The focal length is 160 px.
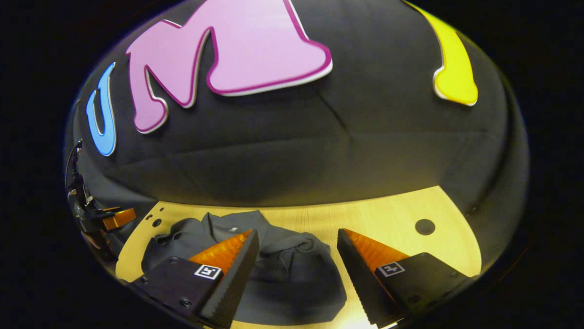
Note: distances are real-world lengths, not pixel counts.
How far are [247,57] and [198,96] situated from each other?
0.092m

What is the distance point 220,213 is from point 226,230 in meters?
0.095

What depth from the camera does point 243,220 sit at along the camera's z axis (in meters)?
0.368

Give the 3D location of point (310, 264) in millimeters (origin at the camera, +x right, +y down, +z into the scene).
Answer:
(30, 186, 208)

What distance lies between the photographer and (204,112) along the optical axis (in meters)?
0.192

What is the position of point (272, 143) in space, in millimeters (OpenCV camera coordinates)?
(-29, -36, 235)

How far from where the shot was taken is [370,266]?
2.73 inches

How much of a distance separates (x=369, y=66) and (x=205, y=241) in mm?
520

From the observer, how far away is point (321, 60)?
0.141 meters

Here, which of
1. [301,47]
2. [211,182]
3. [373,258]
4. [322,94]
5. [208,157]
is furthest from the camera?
[211,182]

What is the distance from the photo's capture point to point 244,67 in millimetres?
149

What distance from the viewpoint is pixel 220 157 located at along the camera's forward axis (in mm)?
259

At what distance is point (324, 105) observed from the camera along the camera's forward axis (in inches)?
7.41

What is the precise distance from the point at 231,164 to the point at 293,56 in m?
0.221

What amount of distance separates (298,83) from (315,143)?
4.13 inches

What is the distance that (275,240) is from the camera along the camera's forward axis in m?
0.308

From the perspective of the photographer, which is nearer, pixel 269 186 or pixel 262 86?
pixel 262 86

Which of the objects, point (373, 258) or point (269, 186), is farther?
point (269, 186)

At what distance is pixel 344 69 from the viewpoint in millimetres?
152

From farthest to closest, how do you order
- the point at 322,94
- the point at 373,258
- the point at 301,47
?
the point at 322,94 > the point at 301,47 > the point at 373,258

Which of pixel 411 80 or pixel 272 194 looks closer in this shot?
pixel 411 80

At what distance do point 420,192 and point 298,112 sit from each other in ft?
1.346

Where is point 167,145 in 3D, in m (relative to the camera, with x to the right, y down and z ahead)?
(-0.246, -0.044, 0.237)
